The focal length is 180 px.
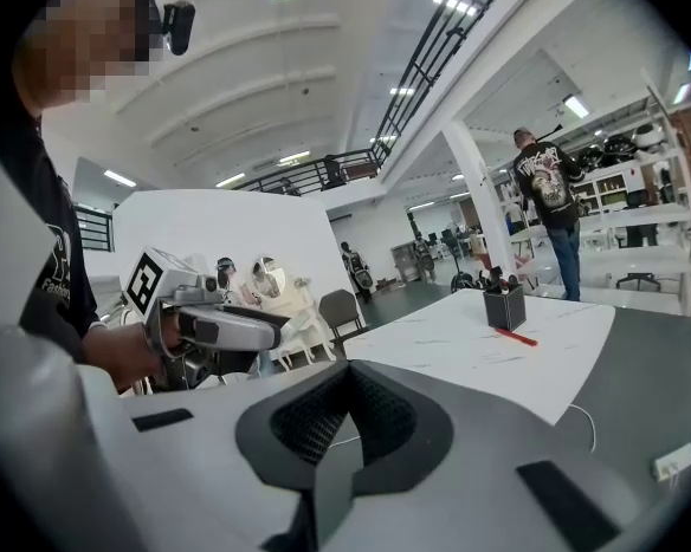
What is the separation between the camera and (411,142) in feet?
8.241

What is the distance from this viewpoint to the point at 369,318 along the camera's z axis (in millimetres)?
3134

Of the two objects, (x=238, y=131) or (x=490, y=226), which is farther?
(x=238, y=131)

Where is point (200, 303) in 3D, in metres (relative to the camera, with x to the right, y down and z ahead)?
(-0.170, 0.032, 0.177)

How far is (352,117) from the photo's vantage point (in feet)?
13.542

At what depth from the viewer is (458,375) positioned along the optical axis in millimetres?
349

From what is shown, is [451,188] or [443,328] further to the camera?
[451,188]

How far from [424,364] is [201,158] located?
775.5 cm

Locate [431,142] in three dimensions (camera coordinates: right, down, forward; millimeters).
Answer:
(1262, -2005, 2137)

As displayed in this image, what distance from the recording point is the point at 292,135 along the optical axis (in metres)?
5.338

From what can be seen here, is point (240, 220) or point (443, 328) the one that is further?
point (240, 220)

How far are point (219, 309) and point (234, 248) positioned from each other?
8.226ft

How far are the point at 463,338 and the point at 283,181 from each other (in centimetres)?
484.2

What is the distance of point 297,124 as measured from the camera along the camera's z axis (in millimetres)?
4904

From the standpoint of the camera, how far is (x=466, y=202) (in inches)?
178.36

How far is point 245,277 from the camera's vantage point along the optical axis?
7.475ft

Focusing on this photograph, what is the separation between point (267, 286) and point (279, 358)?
3.211ft

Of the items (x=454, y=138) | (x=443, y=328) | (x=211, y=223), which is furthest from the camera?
(x=211, y=223)

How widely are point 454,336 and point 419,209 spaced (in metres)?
4.898

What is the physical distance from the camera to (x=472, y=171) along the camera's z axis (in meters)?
1.726

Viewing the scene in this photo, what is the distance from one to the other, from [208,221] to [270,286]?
4.358 feet

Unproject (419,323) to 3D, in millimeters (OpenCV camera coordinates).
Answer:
(310, 200, 702)

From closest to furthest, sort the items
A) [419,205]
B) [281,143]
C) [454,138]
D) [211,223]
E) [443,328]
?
[443,328], [454,138], [211,223], [419,205], [281,143]
